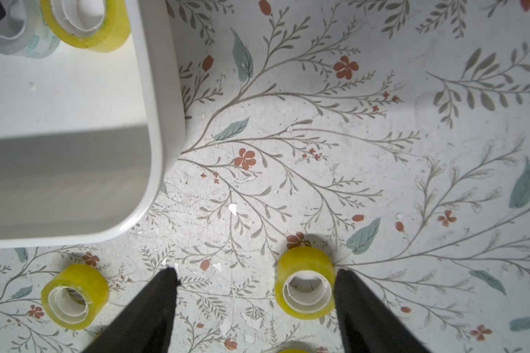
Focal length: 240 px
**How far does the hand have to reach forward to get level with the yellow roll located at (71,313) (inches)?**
about 2.5 inches

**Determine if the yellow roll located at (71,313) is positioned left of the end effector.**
yep

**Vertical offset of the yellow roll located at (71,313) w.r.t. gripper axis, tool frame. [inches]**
5.1 inches down

